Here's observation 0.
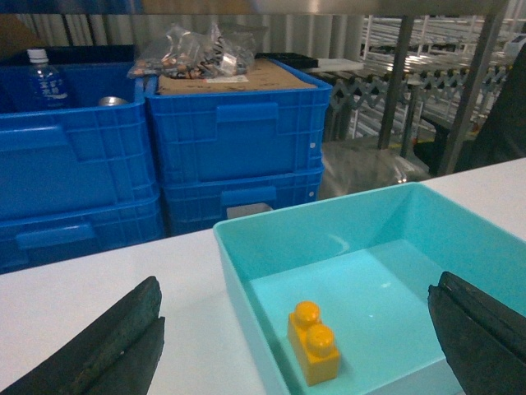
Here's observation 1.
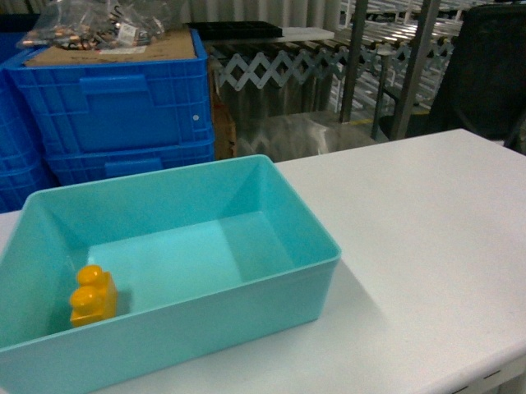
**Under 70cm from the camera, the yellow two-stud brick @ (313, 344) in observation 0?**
Yes

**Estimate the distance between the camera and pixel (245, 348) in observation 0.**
35.8cm

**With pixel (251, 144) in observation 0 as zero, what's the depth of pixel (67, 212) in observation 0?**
-8.2cm

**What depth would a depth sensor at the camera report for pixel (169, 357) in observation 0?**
35.2cm

